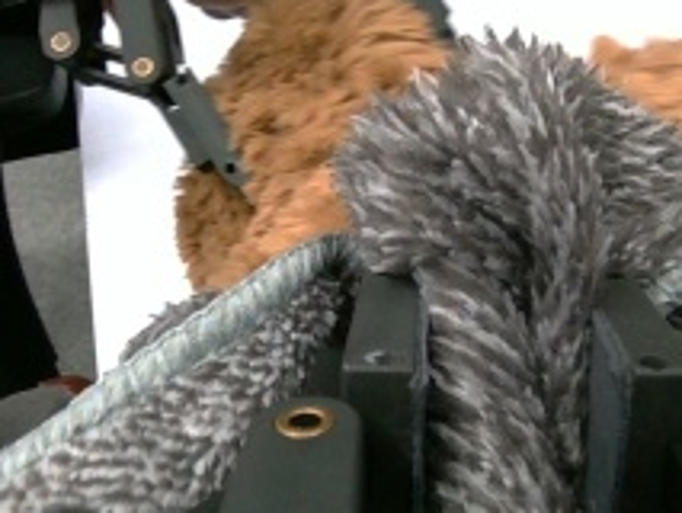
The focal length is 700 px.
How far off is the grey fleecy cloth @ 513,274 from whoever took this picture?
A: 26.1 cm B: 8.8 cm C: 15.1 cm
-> B
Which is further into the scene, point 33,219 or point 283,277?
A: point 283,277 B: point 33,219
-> B
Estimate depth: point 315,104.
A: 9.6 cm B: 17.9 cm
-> B
